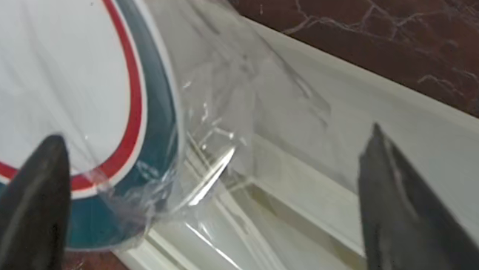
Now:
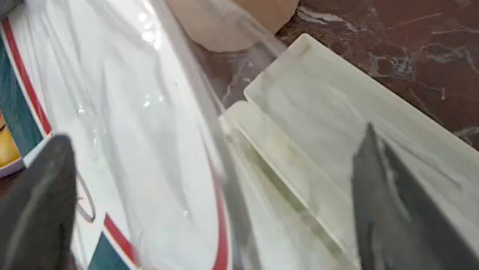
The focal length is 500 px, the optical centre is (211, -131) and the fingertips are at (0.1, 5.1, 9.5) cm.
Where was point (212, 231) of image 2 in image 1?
[123, 116]
